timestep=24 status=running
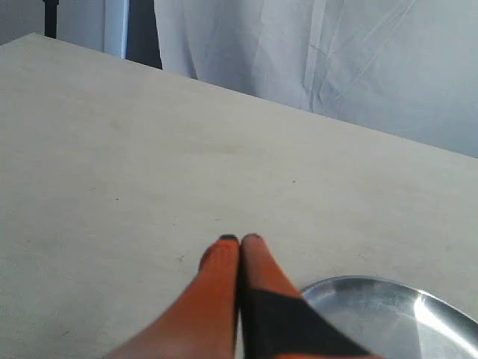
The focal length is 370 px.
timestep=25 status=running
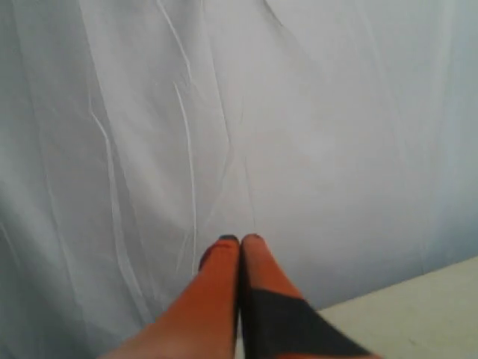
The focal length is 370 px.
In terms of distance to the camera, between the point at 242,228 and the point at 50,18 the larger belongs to the point at 242,228.
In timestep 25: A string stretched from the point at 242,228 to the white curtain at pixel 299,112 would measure 28.6 centimetres.
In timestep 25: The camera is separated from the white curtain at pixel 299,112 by 81.0 centimetres.
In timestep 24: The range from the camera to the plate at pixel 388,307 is 32.3 centimetres.
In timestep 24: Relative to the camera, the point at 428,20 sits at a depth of 65.9 centimetres.
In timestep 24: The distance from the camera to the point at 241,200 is 40.1 centimetres.
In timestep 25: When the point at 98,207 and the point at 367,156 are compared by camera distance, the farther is the point at 367,156.
